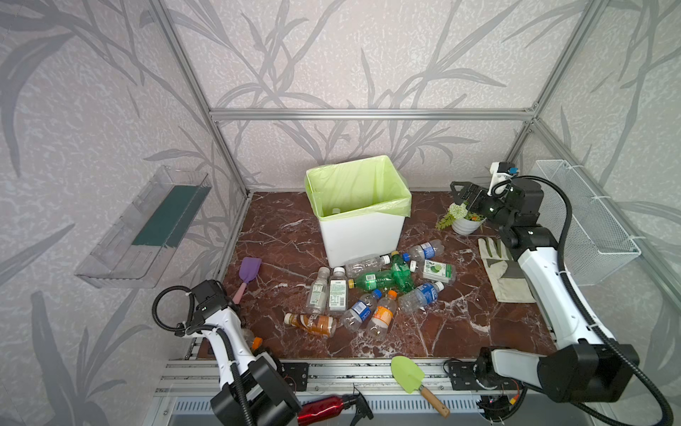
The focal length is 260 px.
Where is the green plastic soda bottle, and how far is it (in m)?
(370, 280), 0.888 m
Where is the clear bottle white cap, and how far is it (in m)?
(359, 265), 0.933 m
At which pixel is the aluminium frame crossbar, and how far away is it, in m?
(507, 114), 0.976 m
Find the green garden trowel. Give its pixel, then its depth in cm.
(410, 375), 75.5 cm
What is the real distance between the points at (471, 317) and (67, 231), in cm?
106.0
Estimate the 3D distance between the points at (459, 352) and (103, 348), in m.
0.918
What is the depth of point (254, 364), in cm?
42.6
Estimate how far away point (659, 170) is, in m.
0.596
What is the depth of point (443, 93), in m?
0.940
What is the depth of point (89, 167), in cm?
55.7
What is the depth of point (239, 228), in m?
1.116
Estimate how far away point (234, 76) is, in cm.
88.2
